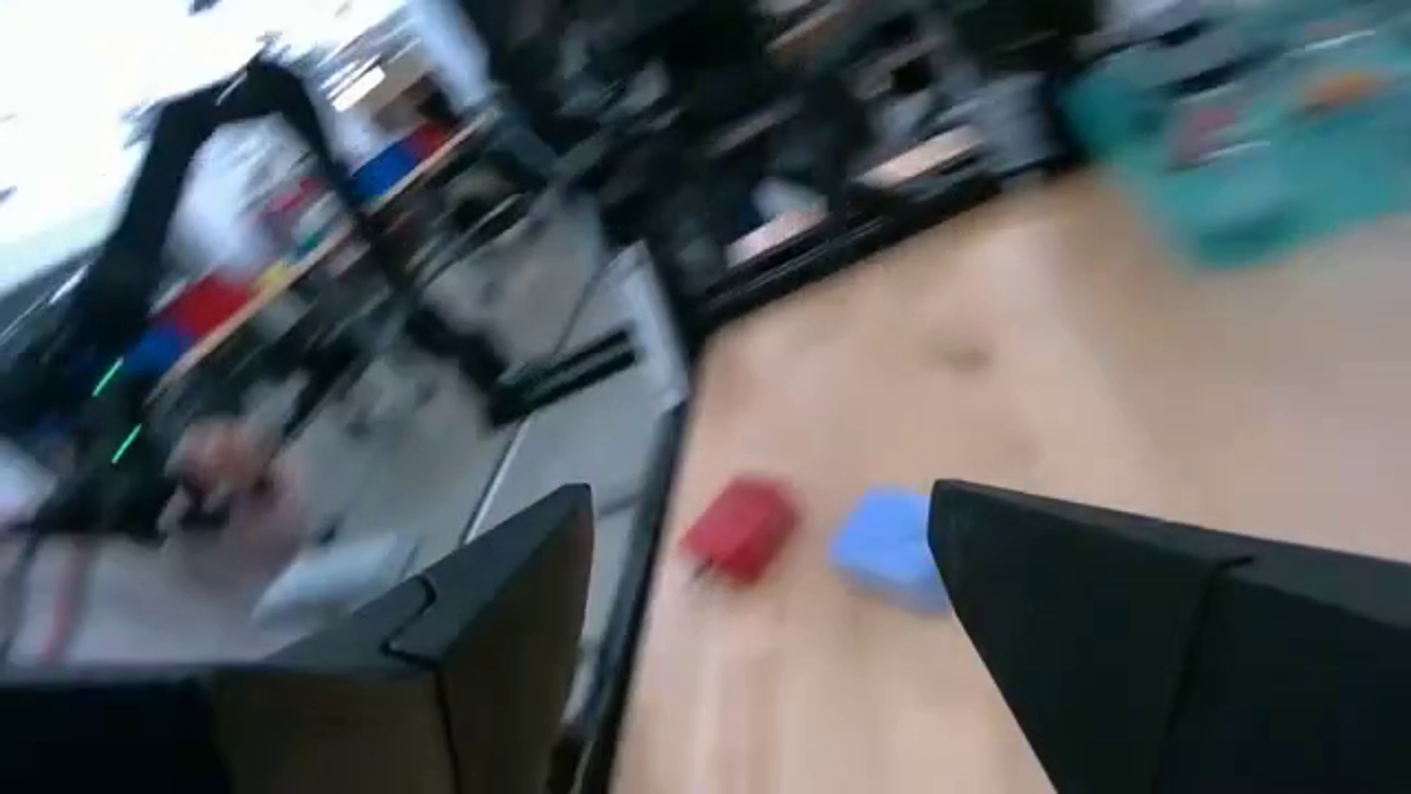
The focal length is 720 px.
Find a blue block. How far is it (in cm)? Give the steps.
Position in the image: (878, 552)
Endpoints: (871, 490), (893, 600)
Apparent size = sqrt((893 - 871)**2 + (600 - 490)**2) = 112 px
Actual size ~ 5.5 cm
Depth = focal length * actual size / apparent size = 720 * 5.5 / 112 = 35.4 cm
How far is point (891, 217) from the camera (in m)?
0.607
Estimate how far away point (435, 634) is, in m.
0.062
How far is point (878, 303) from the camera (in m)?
0.557
